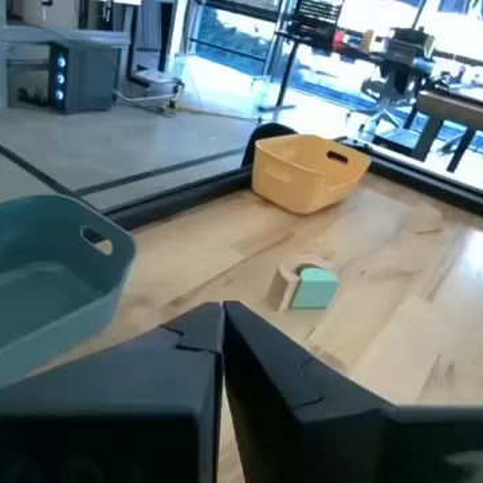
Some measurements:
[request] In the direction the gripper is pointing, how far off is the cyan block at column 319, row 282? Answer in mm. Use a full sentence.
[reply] The cyan block at column 319, row 282 lies ahead of the gripper tips, along the gripper axis, by 223 millimeters.
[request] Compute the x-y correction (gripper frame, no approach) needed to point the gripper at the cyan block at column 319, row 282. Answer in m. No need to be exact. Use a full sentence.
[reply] The sideways and vertical offset from the gripper's axis to the cyan block at column 319, row 282 is 0.10 meters right and 0.09 meters down.
